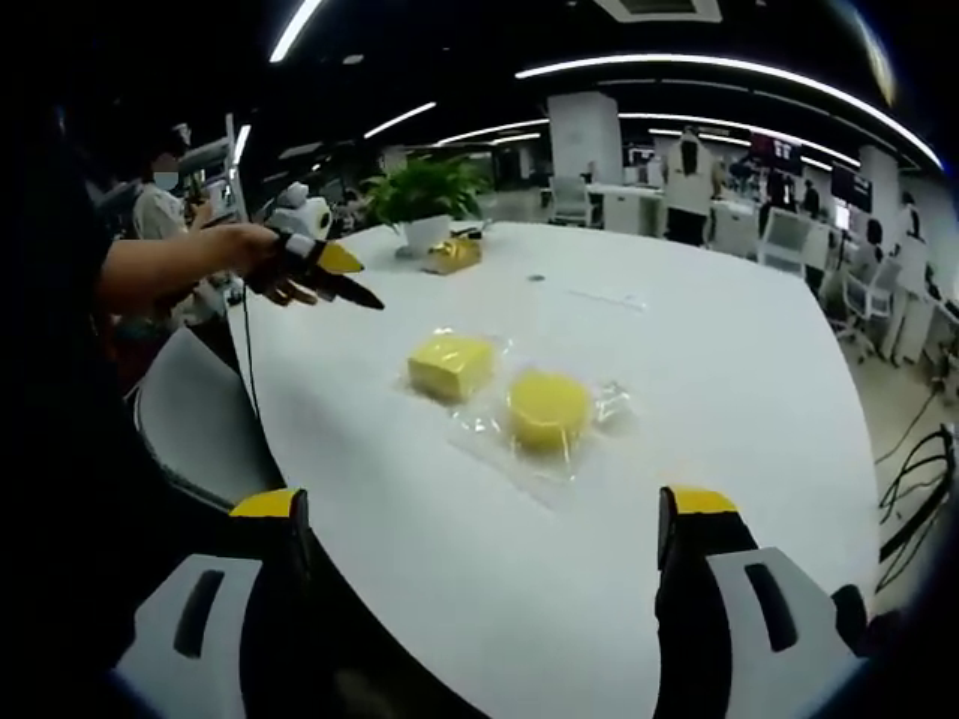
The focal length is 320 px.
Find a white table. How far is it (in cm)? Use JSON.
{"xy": [719, 375], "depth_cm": 32.4}
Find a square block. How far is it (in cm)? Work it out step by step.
Location: (450, 364)
Edges: (408, 360), (492, 374)
Apparent size = √((492 − 408)² + (374 − 360)²) = 85 px
True size ≈ 10.3 cm
Distance from the camera = focal length × true size / apparent size = 320 × 10.3 / 85 = 38.8 cm
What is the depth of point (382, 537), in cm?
22.2
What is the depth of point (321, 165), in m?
3.986
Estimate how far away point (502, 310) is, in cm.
55.0
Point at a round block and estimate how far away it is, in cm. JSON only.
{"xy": [549, 406], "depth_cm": 28.8}
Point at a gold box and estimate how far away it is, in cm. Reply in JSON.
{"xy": [454, 252], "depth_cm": 76.8}
